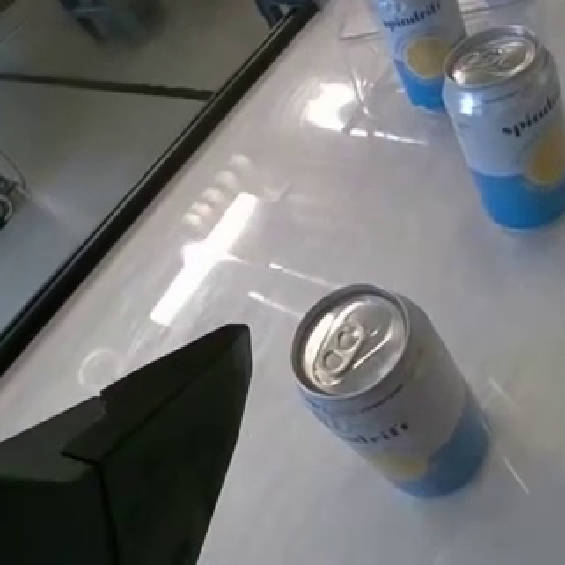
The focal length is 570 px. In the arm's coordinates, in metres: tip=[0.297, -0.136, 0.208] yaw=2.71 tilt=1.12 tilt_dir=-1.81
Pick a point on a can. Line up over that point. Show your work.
Can: at (384, 393)
Going straight down, the gripper lands: below the picture
Offset right in the picture ≈ -0.045 m
Offset up in the picture ≈ 0.050 m
Picture right, in the arm's axes = (cos(yaw), sin(yaw)) = (cos(2.71), sin(2.71)) = (-0.908, 0.418)
Picture up, in the arm's axes = (-sin(yaw), cos(yaw)) = (-0.418, -0.908)
Move = offset right * picture right + offset up * picture up = -0.045 * (-0.908, 0.418) + 0.050 * (-0.418, -0.908) = (0.020, -0.064) m
Goal = tip + move = (0.297, -0.136) + (0.020, -0.064) = (0.317, -0.200) m
Length of the move = sqrt(0.020^2 + (-0.064)^2) = 0.067 m
Lined up already (within 0.02 m)? 0.067 >= 0.02, so no
